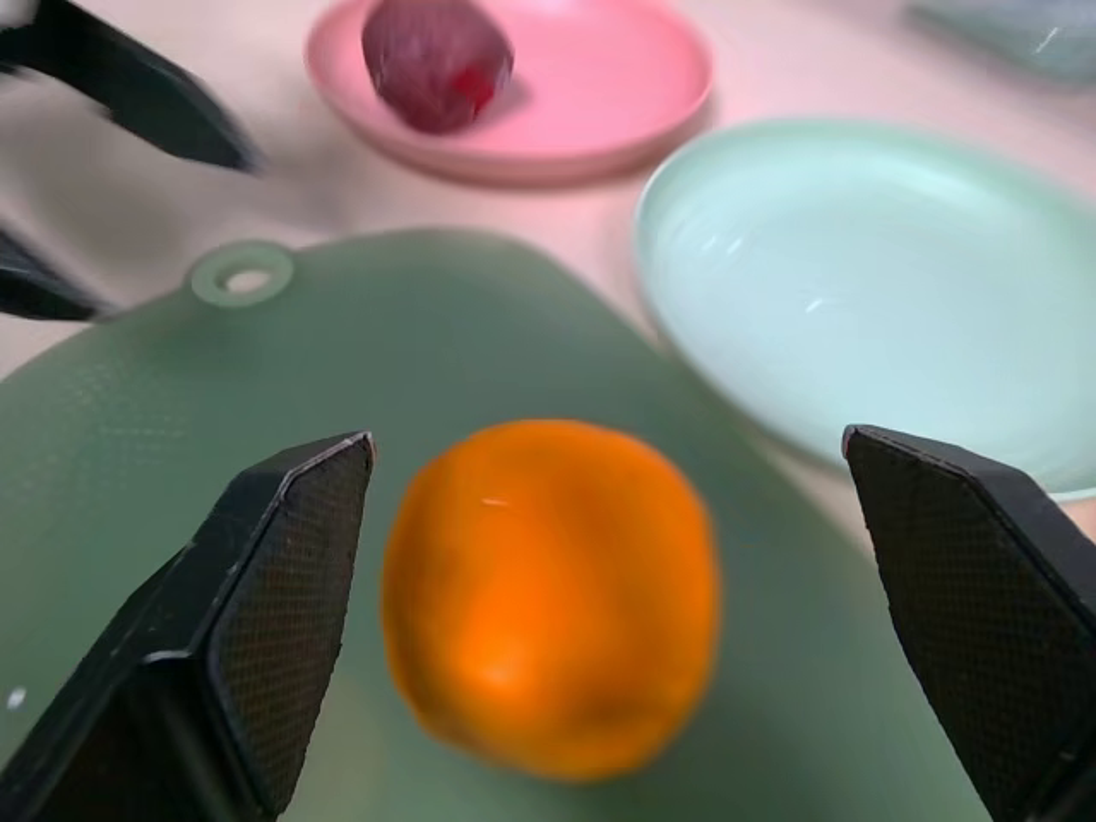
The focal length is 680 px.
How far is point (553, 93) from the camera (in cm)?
33.6
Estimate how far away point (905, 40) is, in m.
0.415
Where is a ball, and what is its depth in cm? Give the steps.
Position in the image: (548, 591)
Endpoints: (552, 420), (552, 776)
Size in pixels = 776 − 420 = 356 px
Physical size ≈ 6.2 cm
Distance = focal length × physical size / size in pixels = 680 × 6.2 / 356 = 11.8 cm
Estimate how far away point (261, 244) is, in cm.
24.9
